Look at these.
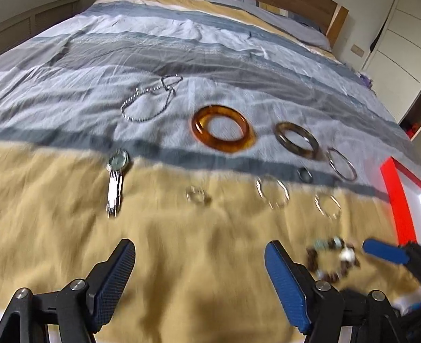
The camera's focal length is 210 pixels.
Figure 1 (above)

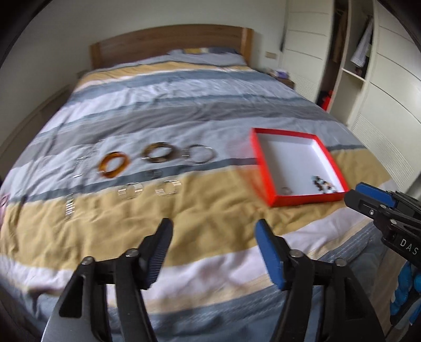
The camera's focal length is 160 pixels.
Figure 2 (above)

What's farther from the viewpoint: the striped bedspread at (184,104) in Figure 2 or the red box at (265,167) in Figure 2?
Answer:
the striped bedspread
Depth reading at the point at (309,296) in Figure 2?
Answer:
roughly 4.4 centimetres
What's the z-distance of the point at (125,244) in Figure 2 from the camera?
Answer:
roughly 20.7 centimetres
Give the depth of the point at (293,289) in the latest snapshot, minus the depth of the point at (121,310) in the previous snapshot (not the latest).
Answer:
-6.7 centimetres
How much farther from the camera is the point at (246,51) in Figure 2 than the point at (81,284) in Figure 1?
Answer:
138.0 centimetres
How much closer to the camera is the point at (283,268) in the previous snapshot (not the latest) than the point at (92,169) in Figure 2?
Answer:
22.7 centimetres
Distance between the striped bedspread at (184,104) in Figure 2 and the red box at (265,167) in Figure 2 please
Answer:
roughly 42.8 centimetres
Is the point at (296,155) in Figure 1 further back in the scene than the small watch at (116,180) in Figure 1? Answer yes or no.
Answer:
yes
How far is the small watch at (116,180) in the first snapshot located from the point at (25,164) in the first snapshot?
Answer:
roughly 11.3 centimetres
